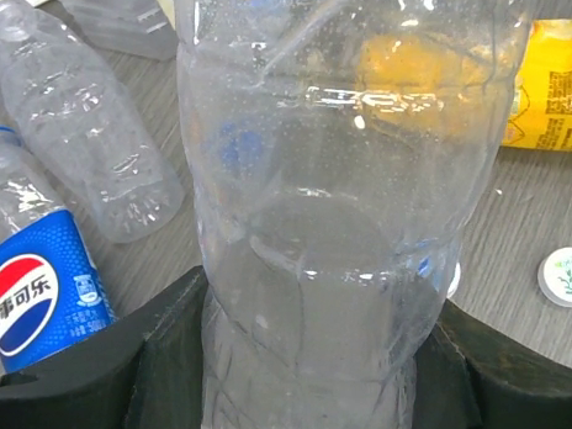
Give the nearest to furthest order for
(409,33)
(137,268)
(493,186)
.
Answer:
(409,33) → (493,186) → (137,268)

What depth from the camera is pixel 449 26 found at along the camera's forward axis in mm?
76

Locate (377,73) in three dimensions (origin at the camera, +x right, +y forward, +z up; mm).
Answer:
(13, 76, 20)

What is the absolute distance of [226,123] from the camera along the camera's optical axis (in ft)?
0.28

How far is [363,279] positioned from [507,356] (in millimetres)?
26

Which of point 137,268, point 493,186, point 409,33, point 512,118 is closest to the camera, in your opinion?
point 409,33

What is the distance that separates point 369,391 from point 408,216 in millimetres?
35

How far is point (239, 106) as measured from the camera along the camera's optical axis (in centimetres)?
8.2

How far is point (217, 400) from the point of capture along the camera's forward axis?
0.11 m

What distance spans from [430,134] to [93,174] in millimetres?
249

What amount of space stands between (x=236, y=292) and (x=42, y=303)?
0.21m

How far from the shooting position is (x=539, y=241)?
287 millimetres

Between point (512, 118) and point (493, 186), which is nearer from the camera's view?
point (512, 118)

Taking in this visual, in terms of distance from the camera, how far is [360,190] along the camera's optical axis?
80 millimetres

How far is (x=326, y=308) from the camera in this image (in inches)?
3.44

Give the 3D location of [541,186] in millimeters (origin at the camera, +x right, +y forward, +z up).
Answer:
(146, 297, 16)

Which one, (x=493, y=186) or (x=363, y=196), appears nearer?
(x=363, y=196)

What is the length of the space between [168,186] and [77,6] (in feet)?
0.47

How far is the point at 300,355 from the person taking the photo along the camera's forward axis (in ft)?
0.30

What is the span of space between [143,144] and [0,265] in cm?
10.1

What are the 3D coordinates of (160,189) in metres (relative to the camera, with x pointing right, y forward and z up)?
(-0.069, 0.301, 0.014)

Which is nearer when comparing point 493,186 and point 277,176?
point 277,176

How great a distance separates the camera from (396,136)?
7.8cm
